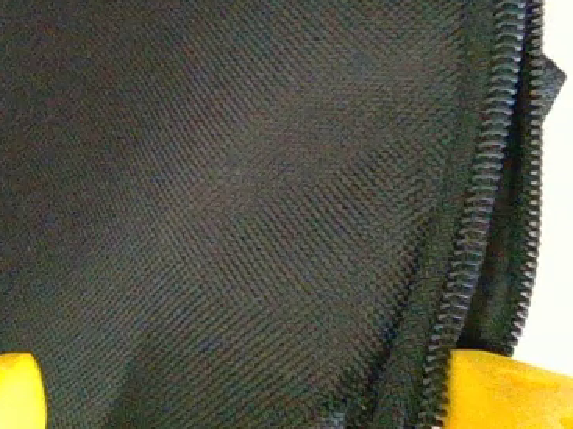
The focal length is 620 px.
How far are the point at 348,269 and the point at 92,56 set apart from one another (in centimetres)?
8.0

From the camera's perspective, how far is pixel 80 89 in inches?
5.55

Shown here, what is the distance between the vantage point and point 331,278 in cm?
10.8

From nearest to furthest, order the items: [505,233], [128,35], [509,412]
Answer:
[509,412] → [505,233] → [128,35]

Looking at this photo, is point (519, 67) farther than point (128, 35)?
No

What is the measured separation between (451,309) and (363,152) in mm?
30

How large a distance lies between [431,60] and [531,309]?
0.098 meters

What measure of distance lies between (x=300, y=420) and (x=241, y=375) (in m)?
0.013

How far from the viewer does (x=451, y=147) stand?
0.101m

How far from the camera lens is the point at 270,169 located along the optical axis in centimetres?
11.4

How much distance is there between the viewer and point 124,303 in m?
0.127

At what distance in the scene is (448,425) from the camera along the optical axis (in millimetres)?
96

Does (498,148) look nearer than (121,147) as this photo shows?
Yes

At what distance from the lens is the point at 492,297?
0.102m

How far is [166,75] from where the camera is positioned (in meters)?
0.127

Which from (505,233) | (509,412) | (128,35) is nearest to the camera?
(509,412)

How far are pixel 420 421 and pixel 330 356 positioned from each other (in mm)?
17

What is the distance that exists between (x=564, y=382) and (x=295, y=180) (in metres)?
0.052

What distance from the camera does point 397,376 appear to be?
10.1cm

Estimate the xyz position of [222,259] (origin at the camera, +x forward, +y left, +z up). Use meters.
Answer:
(0.116, 0.012, -0.008)

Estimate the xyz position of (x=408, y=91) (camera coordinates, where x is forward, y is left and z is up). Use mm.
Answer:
(105, -21, 21)

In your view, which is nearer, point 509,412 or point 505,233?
point 509,412

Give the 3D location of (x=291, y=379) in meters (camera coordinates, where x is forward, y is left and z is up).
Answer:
(0.107, -0.001, -0.028)
